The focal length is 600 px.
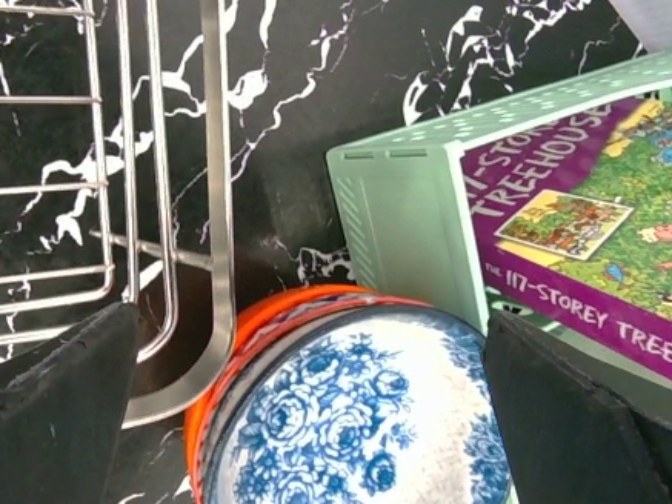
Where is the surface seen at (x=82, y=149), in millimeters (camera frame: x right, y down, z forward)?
(-100, -40, 232)

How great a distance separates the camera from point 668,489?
74 mm

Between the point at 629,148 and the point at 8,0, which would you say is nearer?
the point at 8,0

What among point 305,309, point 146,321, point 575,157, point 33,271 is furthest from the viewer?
point 575,157

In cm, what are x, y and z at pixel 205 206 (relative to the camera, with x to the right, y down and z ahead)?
(-5.7, -2.0, 26.0)

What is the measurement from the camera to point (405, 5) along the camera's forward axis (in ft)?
0.97

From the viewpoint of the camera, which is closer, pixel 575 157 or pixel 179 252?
pixel 179 252

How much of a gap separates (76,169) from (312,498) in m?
0.16

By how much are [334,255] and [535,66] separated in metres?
0.16

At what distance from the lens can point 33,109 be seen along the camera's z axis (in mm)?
222

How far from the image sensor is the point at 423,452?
0.25 m

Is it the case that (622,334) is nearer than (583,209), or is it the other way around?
(622,334)

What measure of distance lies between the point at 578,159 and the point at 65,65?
0.723ft

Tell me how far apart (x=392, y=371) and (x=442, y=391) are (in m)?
0.02

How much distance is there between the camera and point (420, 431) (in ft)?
0.81

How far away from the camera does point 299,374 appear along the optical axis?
0.23 meters

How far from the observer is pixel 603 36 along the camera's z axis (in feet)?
1.20

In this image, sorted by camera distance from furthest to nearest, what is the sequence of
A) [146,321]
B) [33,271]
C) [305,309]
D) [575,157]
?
[575,157], [146,321], [33,271], [305,309]

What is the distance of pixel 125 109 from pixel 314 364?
126mm

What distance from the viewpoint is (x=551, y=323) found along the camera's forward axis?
0.793 ft

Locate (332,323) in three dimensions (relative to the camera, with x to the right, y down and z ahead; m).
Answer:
(-0.001, 0.022, 0.185)

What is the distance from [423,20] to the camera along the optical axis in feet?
0.99

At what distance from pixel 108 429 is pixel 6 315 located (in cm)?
12.7
